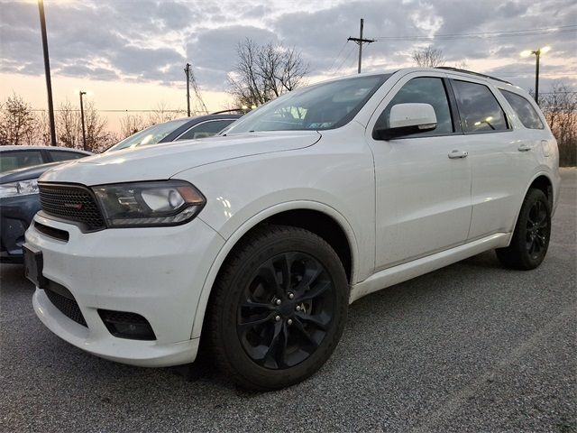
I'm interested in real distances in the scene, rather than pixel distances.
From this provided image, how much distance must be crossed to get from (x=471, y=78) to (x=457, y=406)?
270cm

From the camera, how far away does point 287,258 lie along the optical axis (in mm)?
2066

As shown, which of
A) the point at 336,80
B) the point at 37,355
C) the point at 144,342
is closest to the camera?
the point at 144,342

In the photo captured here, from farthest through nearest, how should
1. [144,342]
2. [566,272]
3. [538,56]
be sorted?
[538,56]
[566,272]
[144,342]

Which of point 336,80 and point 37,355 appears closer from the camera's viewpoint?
point 37,355

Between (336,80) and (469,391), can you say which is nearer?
(469,391)

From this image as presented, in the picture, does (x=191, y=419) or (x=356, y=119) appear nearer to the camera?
(x=191, y=419)

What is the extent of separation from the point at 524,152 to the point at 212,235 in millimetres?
3111

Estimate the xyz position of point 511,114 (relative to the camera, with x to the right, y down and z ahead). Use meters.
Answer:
(1.99, -0.91, 3.86)

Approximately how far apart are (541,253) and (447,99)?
6.50ft

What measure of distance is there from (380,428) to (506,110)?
309 cm

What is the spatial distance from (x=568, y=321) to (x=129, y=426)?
109 inches

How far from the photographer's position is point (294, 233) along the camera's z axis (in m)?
2.09

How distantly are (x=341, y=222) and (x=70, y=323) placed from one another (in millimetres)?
1418

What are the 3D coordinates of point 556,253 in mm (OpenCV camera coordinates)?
(2961, 413, 4777)

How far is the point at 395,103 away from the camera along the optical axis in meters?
2.76

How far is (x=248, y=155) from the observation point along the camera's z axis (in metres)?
2.03

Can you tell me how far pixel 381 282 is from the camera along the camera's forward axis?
263cm

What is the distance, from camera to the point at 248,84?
39.9m

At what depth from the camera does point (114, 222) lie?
179cm

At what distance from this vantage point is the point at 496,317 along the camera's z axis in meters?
2.96

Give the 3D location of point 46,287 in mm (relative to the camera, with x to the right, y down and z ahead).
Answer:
(-1146, 335, 2049)

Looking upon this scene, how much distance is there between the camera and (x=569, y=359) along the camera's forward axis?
2371mm
